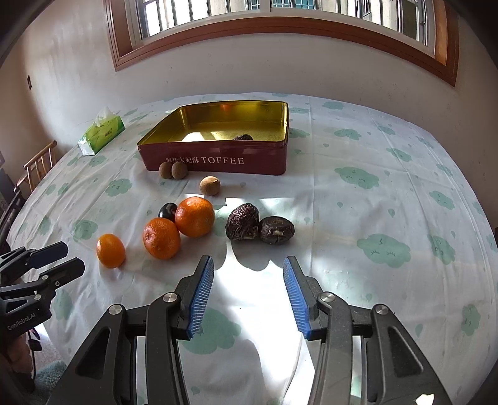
direction to move the green tissue pack to reach the dark wrinkled fruit @ (242, 222), left or right: right
In terms of distance from the viewer, the green tissue pack is, compared with the dark wrinkled fruit @ (242, 222), farther.
Considering only the image's vertical axis, the way the dark wrinkled fruit @ (242, 222) lies from the green tissue pack is down.
